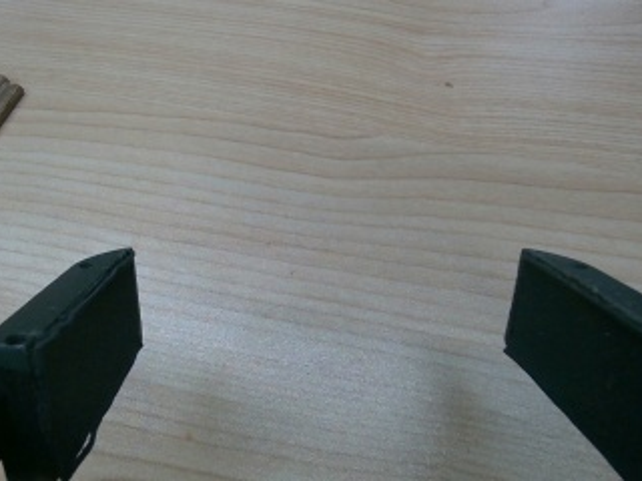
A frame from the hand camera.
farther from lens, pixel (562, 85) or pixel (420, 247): pixel (562, 85)
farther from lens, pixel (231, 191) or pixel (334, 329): pixel (231, 191)
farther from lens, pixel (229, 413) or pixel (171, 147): pixel (171, 147)
